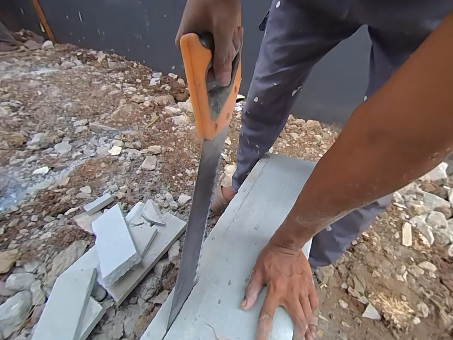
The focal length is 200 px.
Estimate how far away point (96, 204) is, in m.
0.760
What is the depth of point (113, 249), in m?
0.606
